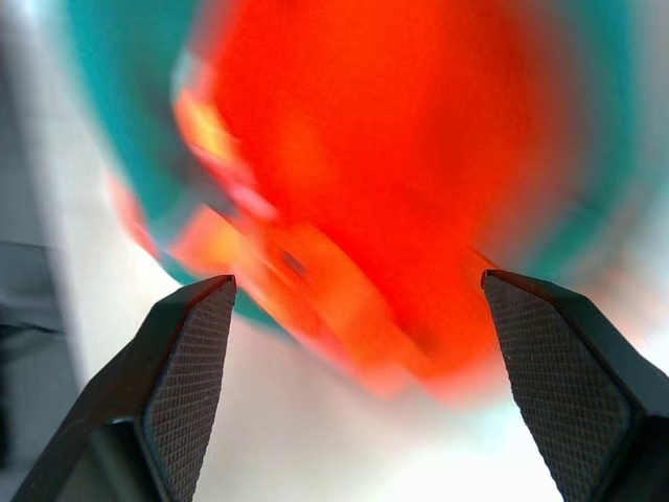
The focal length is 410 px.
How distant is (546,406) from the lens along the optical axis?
0.254ft

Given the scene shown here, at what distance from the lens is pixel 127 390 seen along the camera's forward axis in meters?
0.059

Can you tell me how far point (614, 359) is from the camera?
6.3 centimetres

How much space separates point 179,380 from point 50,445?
0.061 feet

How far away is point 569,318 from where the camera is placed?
7.1 centimetres

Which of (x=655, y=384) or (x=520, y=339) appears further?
(x=520, y=339)

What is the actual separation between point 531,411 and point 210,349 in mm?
66

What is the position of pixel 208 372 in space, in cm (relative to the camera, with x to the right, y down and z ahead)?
(-2.4, 2.5, 8.3)

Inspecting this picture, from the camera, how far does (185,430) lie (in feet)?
0.228

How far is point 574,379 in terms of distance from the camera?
0.070m

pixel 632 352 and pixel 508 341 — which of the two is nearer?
pixel 632 352

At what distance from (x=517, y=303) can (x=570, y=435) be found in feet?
0.084

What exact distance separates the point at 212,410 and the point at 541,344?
68 millimetres

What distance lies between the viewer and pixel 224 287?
0.312ft

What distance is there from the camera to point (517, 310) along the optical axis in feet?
0.281

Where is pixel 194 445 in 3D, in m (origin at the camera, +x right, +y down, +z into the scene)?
(-0.024, 0.035, 0.074)

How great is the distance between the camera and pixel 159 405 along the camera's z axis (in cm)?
6.0

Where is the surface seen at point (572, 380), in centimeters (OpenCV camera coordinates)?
(4.2, 2.2, 7.0)

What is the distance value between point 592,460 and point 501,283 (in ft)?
0.124

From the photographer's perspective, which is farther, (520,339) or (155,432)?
(520,339)

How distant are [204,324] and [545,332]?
0.215 feet
